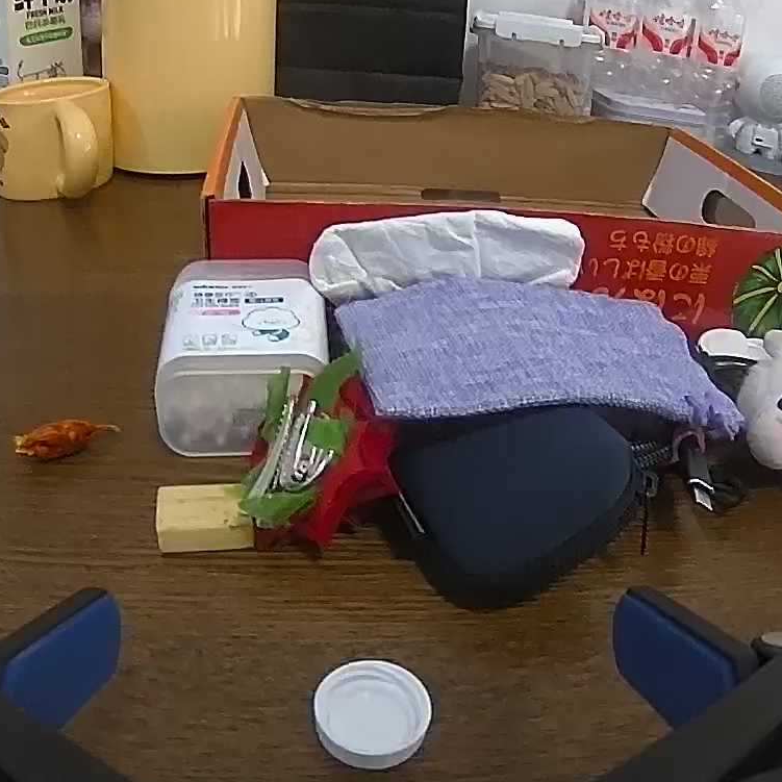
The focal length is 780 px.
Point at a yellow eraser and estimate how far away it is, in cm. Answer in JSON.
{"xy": [197, 518], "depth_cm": 24.1}
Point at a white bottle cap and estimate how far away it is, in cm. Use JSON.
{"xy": [371, 706], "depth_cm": 19.1}
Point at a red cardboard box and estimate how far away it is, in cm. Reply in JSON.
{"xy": [296, 170], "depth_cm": 53.2}
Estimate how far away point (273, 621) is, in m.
0.22
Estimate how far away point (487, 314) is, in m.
0.28
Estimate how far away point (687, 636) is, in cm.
11.1
